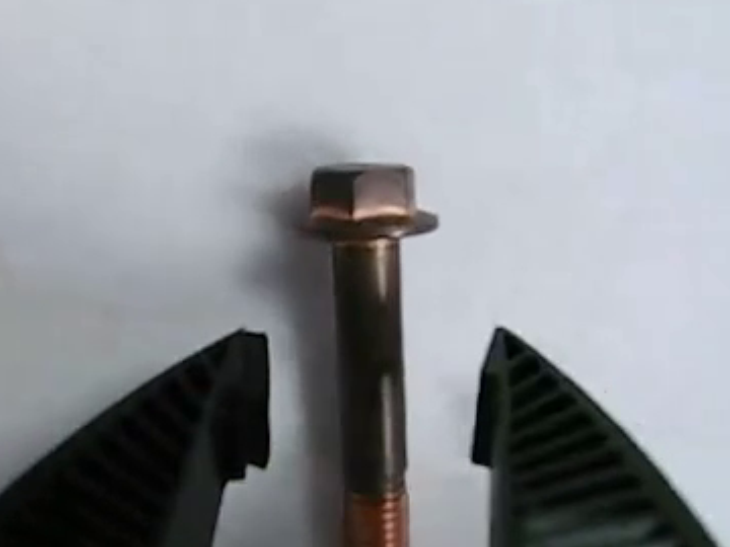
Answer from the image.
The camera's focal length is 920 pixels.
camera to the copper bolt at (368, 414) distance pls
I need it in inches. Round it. 5
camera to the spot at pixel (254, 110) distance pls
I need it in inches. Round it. 4
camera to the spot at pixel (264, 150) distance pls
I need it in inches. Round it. 4
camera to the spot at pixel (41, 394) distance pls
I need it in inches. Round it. 4
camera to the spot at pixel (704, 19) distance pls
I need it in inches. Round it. 5
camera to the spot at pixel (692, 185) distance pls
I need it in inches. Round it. 5
